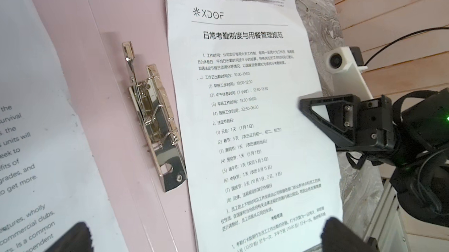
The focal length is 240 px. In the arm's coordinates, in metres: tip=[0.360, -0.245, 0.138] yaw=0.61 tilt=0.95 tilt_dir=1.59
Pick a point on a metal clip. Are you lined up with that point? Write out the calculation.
Metal clip: at (147, 92)
Where the gripper would land, going straight down: (106, 203)
Gap right in the picture: about 0.025 m
Gap up in the picture: about 0.087 m
Picture right, in the arm's axes = (cos(yaw), sin(yaw)) = (cos(0.61), sin(0.61)) = (0.820, 0.573)
Picture up, in the arm's axes = (-sin(yaw), cos(yaw)) = (-0.573, 0.820)
Move = gap right * picture right + gap up * picture up = 0.025 * (0.820, 0.573) + 0.087 * (-0.573, 0.820) = (-0.029, 0.086) m
New position = tip + move = (0.360, -0.245) + (-0.029, 0.086) = (0.331, -0.159) m
Length of the move = sqrt((-0.029)^2 + 0.086^2) = 0.091 m
Lined up (within 0.02 m)? 0.091 >= 0.02, so no
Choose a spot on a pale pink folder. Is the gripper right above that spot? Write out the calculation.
Pale pink folder: at (100, 6)
Where the gripper would land, going straight down: (106, 203)
Gap right in the picture: about -0.024 m
Gap up in the picture: about 0.151 m
Picture right, in the arm's axes = (cos(yaw), sin(yaw)) = (cos(0.61), sin(0.61)) = (0.820, 0.573)
Picture up, in the arm's axes = (-sin(yaw), cos(yaw)) = (-0.573, 0.820)
Move = gap right * picture right + gap up * picture up = -0.024 * (0.820, 0.573) + 0.151 * (-0.573, 0.820) = (-0.106, 0.110) m
New position = tip + move = (0.360, -0.245) + (-0.106, 0.110) = (0.254, -0.135) m
Length of the move = sqrt((-0.106)^2 + 0.110^2) = 0.153 m
Lined up (within 0.02 m)? 0.153 >= 0.02, so no
